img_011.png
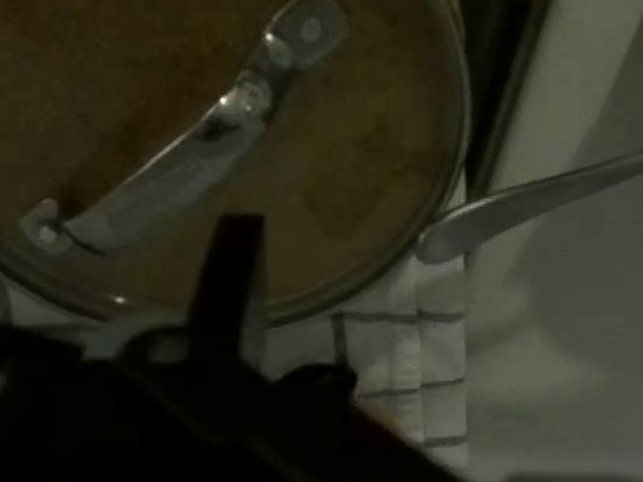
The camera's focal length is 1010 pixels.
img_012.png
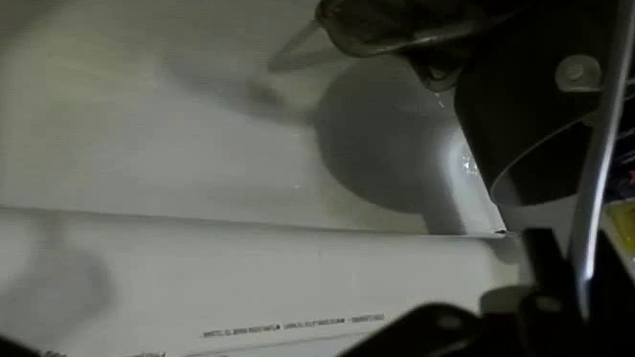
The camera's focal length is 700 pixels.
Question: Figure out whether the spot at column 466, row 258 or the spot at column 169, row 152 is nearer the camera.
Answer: the spot at column 169, row 152

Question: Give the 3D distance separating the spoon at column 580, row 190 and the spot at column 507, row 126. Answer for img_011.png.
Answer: around 56 mm

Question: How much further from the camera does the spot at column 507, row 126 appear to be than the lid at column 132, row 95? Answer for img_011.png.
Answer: around 64 mm

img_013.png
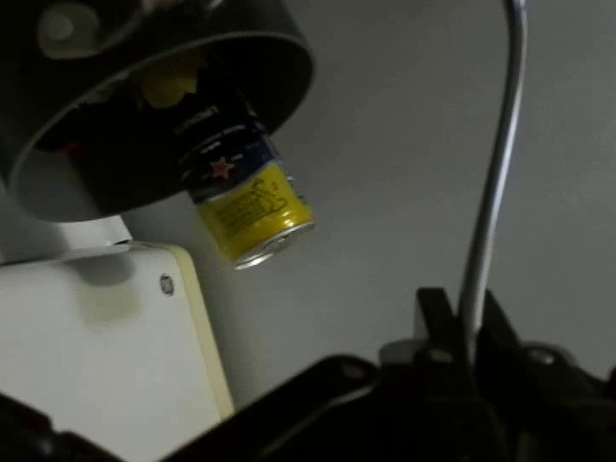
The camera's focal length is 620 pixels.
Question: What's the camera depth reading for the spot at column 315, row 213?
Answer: around 475 mm

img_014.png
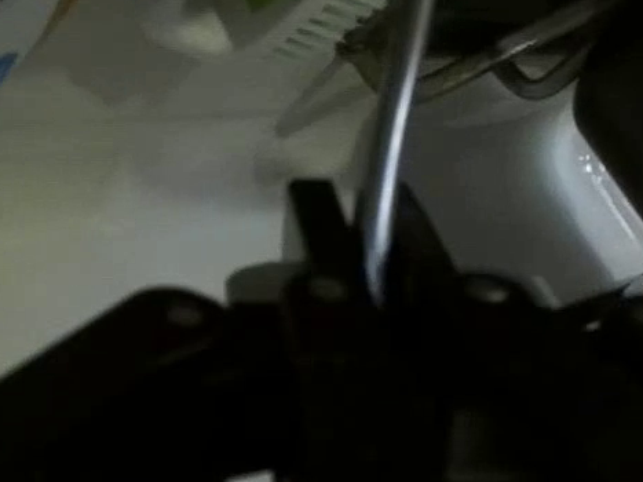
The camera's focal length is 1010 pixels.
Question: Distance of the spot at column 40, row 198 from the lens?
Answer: around 336 mm

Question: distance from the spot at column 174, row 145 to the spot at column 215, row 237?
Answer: around 45 mm

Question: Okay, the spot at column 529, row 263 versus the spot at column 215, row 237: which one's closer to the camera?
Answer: the spot at column 215, row 237

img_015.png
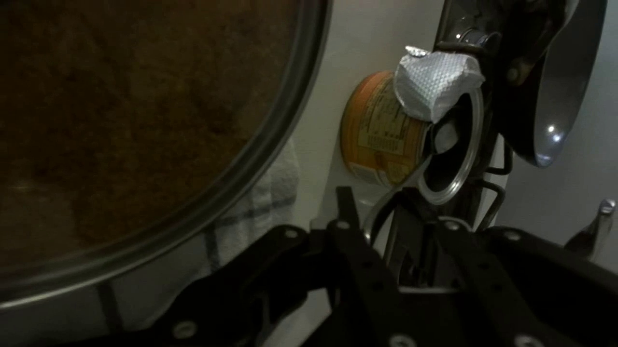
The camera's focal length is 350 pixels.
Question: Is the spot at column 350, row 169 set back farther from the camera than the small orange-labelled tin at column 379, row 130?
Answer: yes

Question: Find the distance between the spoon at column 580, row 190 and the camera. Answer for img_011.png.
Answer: around 310 mm

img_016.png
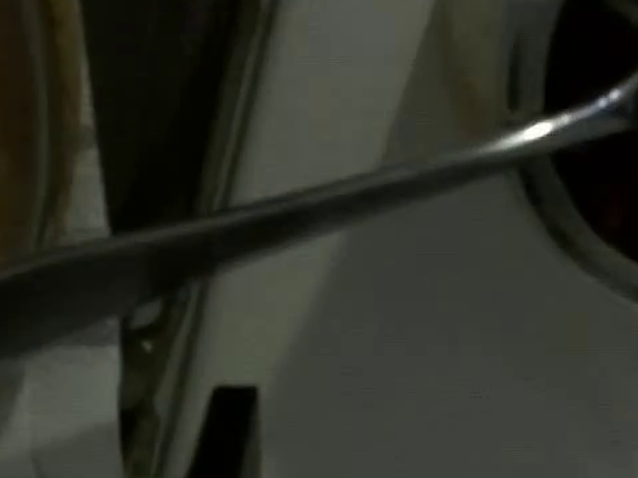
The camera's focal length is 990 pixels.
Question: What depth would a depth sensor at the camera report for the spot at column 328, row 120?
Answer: around 220 mm

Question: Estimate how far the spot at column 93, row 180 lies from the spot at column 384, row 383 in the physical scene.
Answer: around 96 mm

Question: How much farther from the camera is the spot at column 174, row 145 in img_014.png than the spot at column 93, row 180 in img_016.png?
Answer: 202 mm

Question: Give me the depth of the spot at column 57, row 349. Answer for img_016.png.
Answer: around 186 mm

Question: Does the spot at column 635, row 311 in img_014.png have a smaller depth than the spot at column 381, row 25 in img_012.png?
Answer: yes

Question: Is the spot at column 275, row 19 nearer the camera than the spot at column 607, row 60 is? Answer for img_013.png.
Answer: yes

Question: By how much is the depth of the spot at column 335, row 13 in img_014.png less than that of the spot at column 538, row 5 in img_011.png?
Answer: 55 mm

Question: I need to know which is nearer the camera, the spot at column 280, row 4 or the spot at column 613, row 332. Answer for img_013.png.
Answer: the spot at column 280, row 4

